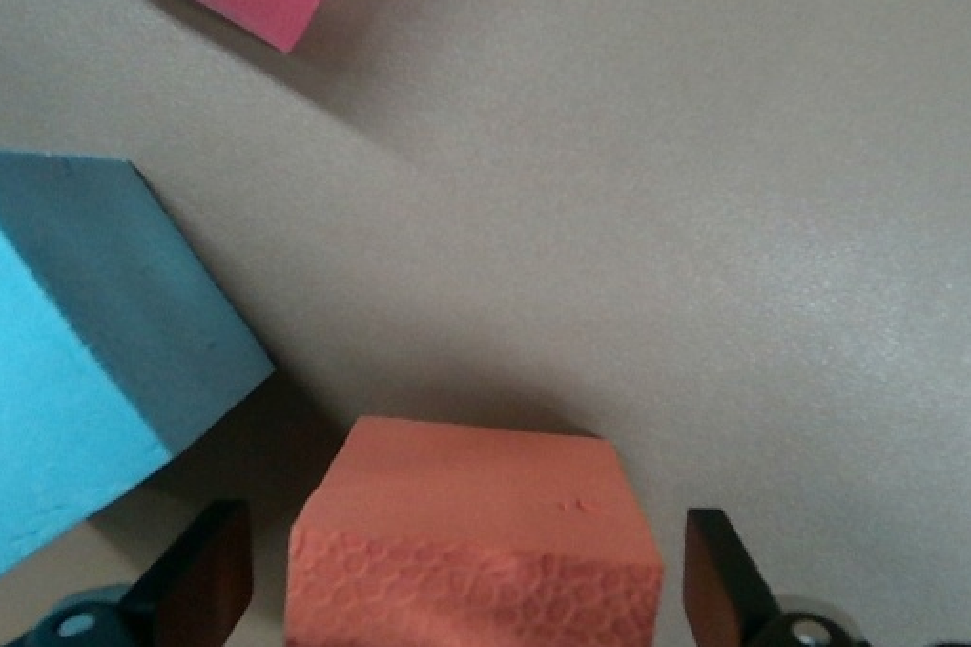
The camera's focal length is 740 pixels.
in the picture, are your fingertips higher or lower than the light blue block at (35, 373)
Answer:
The fingertips are lower in the picture.
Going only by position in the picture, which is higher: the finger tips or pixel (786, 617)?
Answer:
In the picture, the finger tips appear higher than pixel (786, 617).
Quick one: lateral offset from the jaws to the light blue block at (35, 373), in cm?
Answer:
Laterally, the light blue block at (35, 373) lies away from the gripper tips by 6.4 centimeters to the left.
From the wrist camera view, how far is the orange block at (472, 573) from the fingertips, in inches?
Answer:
The distance from the fingertips to the orange block at (472, 573) is 2.0 inches.
